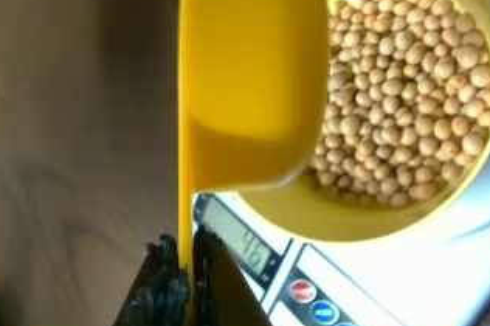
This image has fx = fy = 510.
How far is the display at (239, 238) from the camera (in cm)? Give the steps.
Physical span: about 4.9 cm
Edges: (206, 204), (264, 264)
Span in pixels = sqrt((264 - 206)^2 + (264 - 204)^2) = 83 px
Depth = focal length * physical span / span in pixels = 510 * 4.9 / 83 = 30.1 cm
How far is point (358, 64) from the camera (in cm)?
21.0
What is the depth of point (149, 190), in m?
0.367
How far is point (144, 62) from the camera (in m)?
0.388
